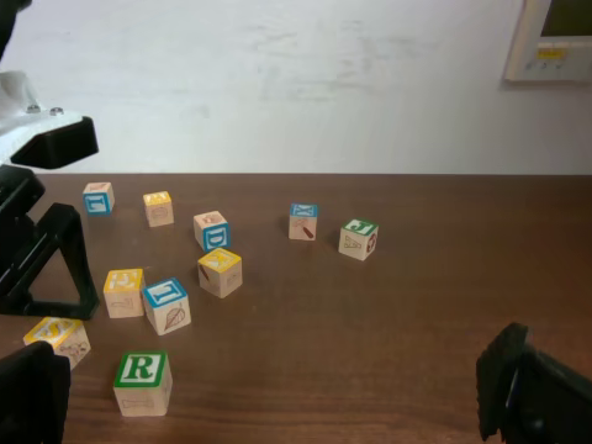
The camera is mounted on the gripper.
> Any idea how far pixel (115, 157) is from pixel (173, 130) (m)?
They're about 0.106 m apart.
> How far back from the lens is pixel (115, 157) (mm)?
Somewhere near 599 mm.
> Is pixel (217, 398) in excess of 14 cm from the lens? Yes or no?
yes
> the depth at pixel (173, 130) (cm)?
Roughly 58.5 cm from the viewpoint.
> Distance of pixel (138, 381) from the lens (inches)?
Around 9.8 in.
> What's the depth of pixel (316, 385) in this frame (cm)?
Its depth is about 29.1 cm.
